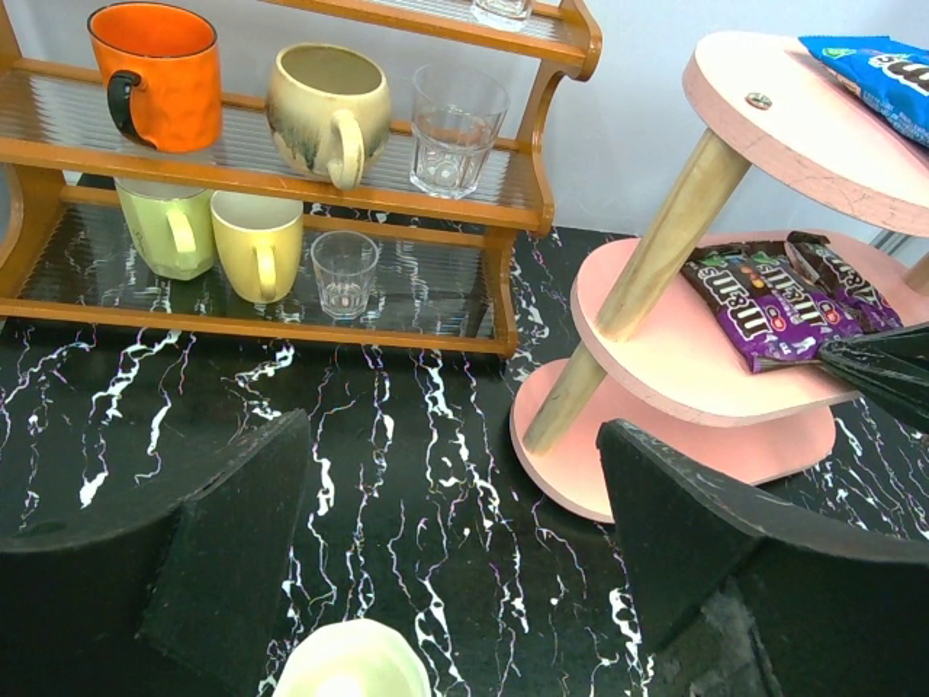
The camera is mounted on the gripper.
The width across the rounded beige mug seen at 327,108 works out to ten centimetres.
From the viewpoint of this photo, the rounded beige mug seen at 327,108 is forty-two centimetres away.
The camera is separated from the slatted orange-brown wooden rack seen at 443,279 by sixty-eight centimetres.
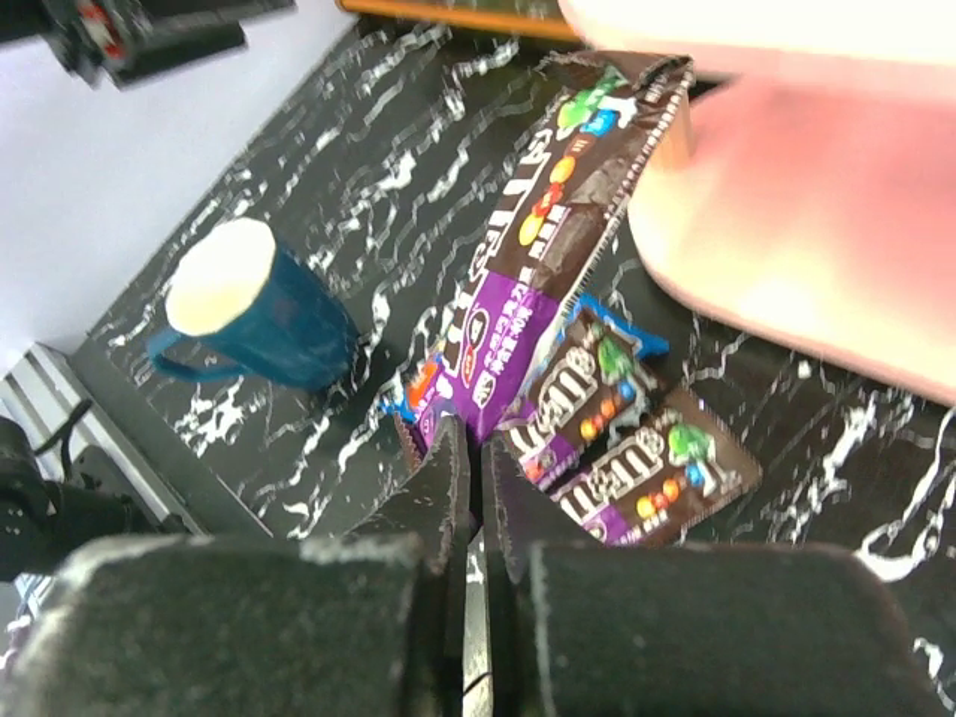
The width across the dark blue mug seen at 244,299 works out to eleven centimetres.
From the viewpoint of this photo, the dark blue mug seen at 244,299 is thirty-four centimetres away.
